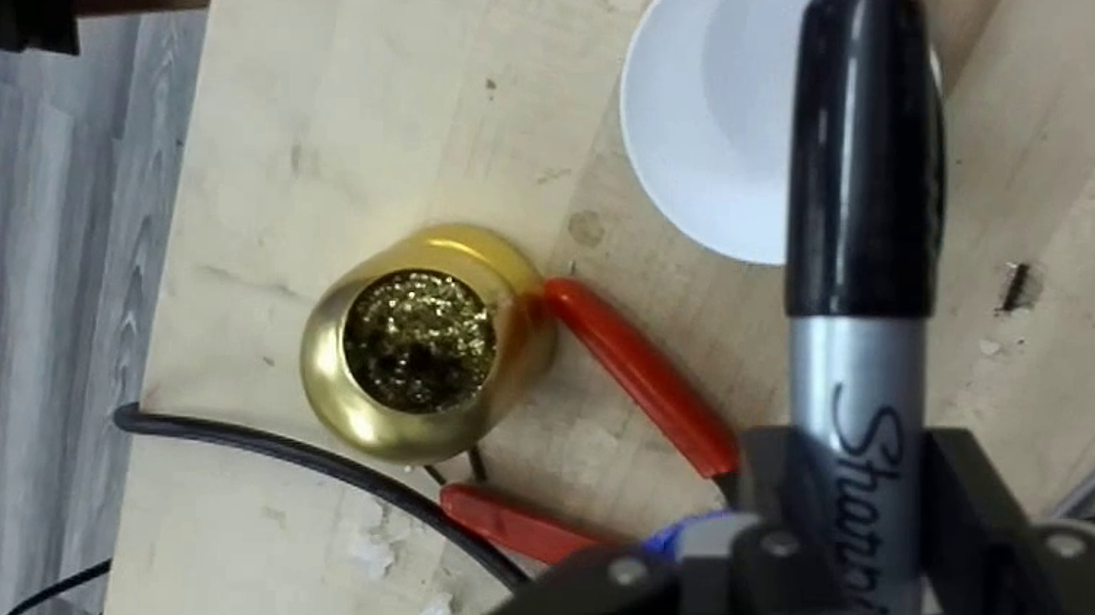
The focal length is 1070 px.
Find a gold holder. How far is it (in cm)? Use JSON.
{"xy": [407, 436], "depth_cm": 32.5}
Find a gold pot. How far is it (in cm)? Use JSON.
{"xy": [426, 344], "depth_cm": 32.5}
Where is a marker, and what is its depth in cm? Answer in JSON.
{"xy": [869, 110], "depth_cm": 15.6}
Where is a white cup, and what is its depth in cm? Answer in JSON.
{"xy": [705, 85], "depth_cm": 29.5}
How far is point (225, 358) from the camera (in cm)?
41.4
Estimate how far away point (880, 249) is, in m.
0.157
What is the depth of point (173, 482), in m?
0.448
